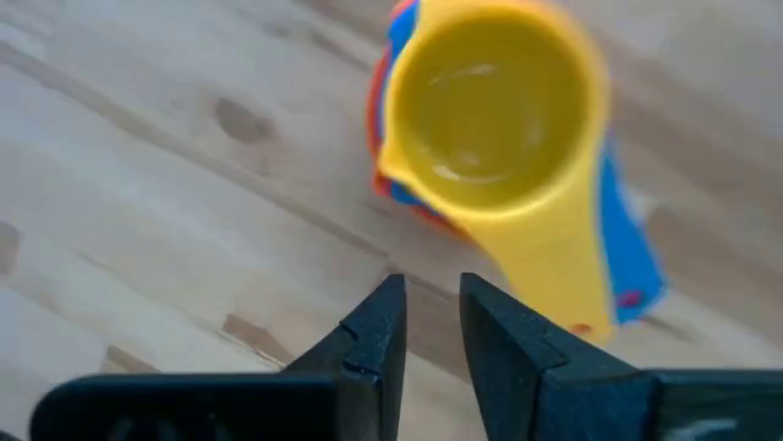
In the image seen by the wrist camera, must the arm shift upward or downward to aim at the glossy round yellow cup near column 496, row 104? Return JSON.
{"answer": "up"}

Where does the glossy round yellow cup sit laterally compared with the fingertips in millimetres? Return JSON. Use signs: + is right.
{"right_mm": 29}

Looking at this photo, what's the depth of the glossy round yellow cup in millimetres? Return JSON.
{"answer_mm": 160}

